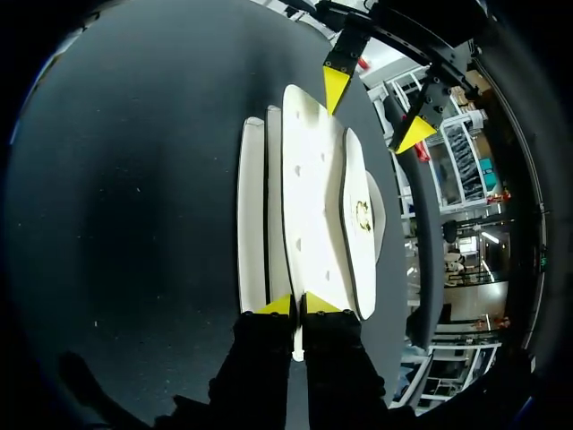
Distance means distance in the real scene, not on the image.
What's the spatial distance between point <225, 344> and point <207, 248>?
78mm
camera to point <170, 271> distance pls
105mm
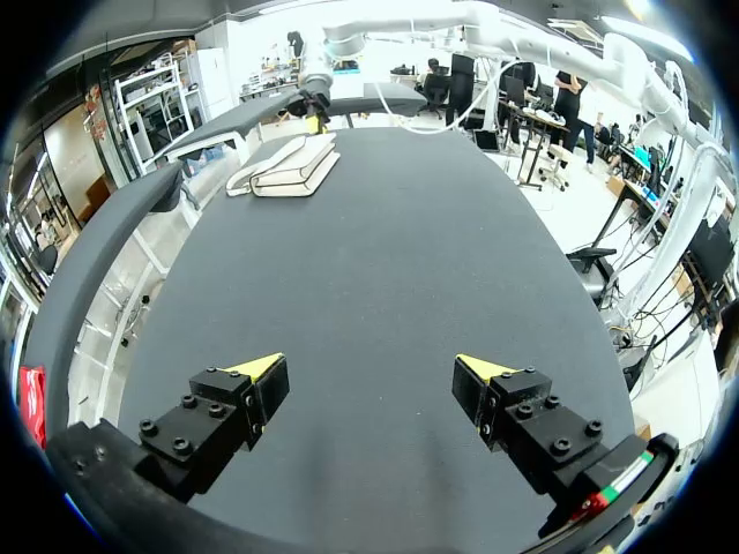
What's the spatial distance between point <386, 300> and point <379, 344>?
57mm
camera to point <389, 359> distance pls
237mm
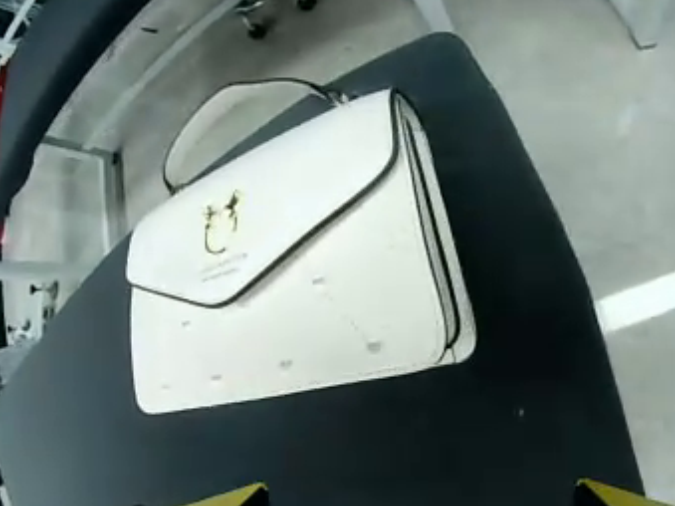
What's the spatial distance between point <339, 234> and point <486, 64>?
998mm
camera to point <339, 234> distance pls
177mm
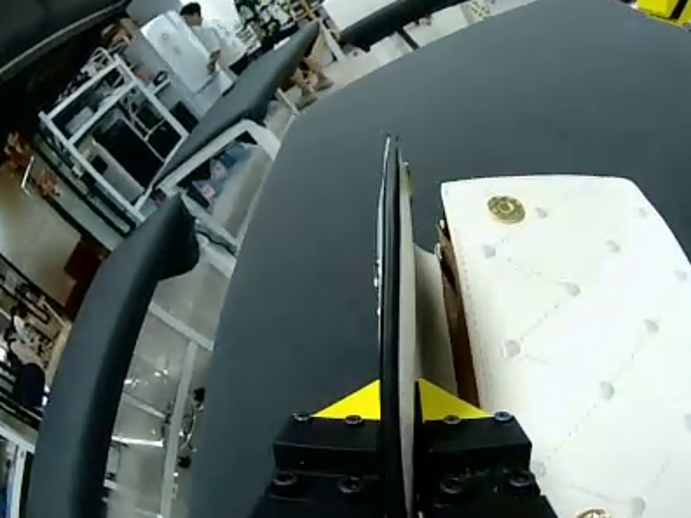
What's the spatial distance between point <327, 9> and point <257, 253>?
1272mm
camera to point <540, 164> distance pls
291mm
